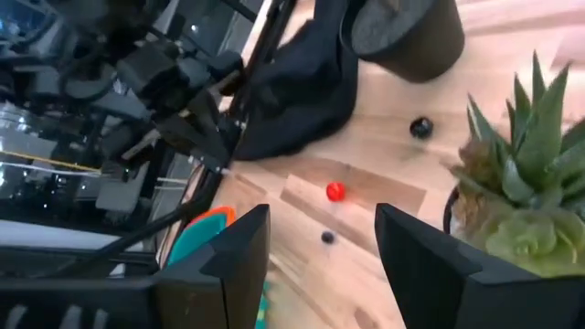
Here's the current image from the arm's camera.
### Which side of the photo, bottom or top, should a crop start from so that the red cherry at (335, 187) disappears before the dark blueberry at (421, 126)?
Bottom.

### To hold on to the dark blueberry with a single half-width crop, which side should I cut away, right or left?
Left.

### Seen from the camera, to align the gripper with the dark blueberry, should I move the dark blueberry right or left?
Left.

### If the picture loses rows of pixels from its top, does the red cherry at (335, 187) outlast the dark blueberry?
Yes.

